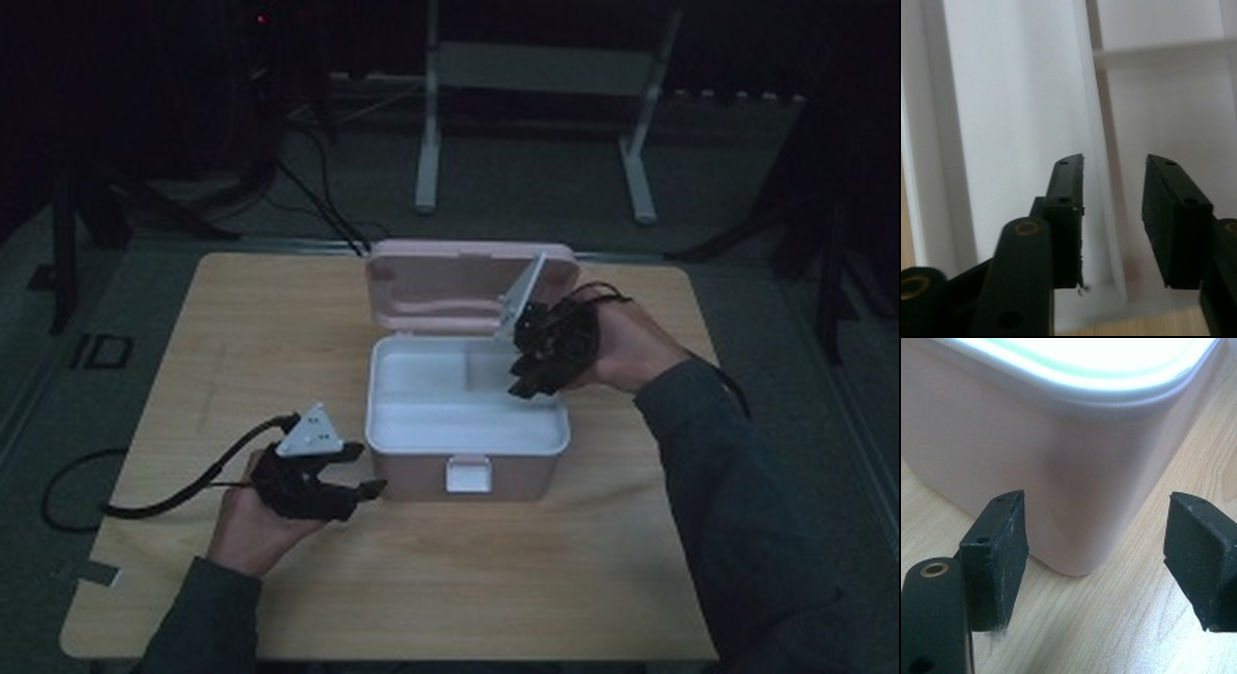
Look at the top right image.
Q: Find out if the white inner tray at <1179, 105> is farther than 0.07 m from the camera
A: yes
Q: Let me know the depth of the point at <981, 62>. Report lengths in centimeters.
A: 14.6 cm
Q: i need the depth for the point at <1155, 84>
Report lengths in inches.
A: 5.7 in
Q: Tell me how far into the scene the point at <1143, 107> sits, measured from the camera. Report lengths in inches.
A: 5.7 in
